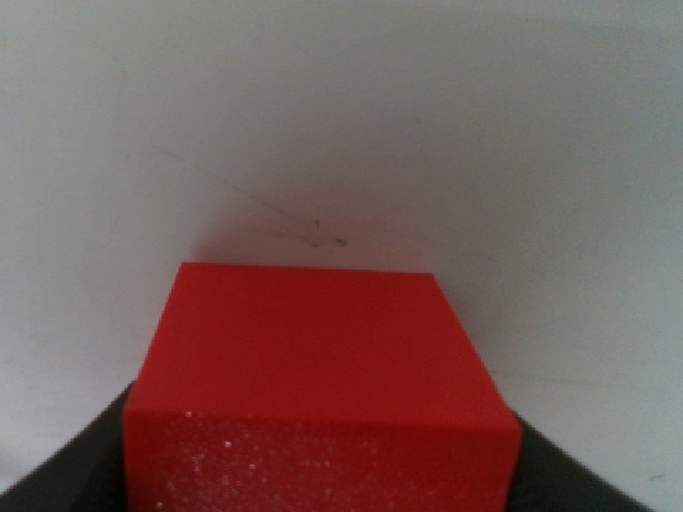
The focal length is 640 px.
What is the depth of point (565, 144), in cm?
10.5
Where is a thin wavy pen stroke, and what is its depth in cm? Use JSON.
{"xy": [300, 232], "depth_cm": 11.5}
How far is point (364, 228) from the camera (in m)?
0.114
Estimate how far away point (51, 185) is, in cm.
11.3
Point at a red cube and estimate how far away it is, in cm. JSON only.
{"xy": [319, 384], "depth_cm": 8.4}
